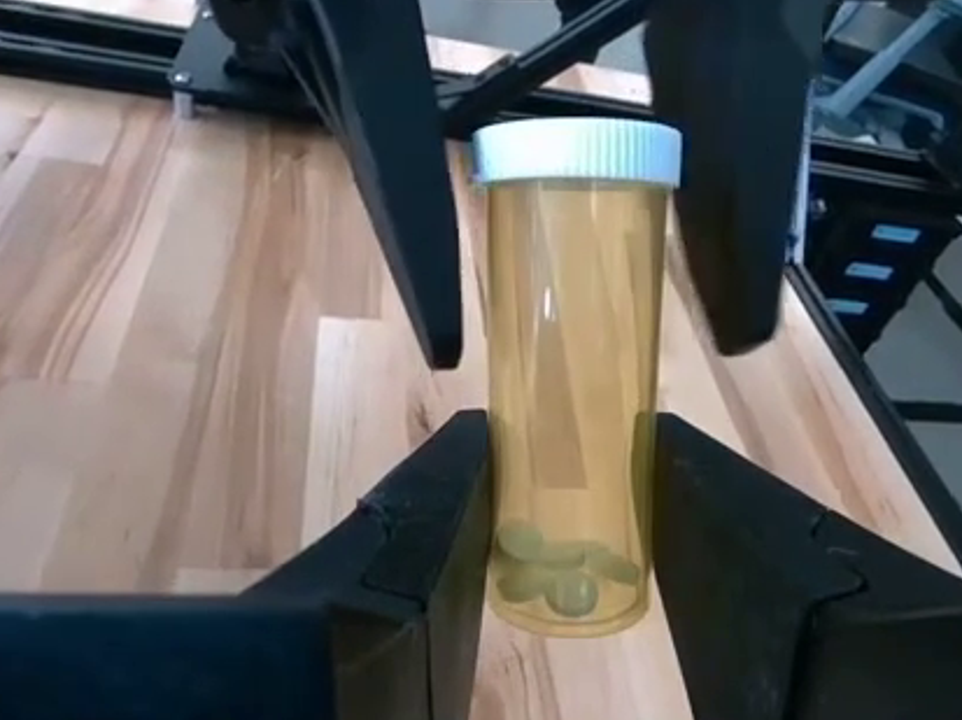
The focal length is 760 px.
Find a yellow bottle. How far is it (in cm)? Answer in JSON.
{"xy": [581, 173], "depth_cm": 9.0}
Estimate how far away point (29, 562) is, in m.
0.266
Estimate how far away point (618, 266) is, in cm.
9.2
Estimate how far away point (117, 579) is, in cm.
26.9
